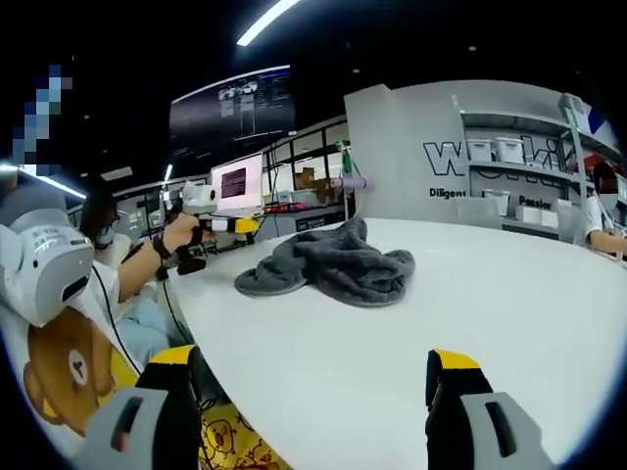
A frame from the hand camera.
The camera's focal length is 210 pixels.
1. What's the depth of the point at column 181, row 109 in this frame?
~64.8 cm
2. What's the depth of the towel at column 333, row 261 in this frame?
~37.0 cm
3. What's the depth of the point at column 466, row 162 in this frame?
~149.7 cm
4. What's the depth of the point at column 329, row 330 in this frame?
~26.8 cm
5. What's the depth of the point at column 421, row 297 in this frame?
~31.7 cm
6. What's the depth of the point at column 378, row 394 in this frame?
~15.5 cm
